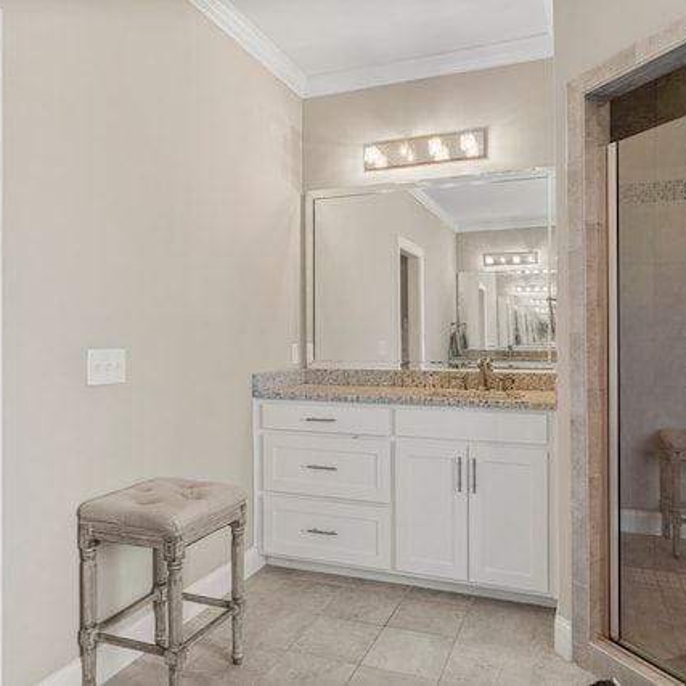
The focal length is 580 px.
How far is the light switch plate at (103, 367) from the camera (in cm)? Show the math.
Opposite edges: (86, 367), (126, 367)
Actual size ≈ 14.2 cm
Size in the image = 126 - 86 = 40 px
Distance = focal length × actual size / size in the image = 580 × 14.2 / 40 = 205.9 cm
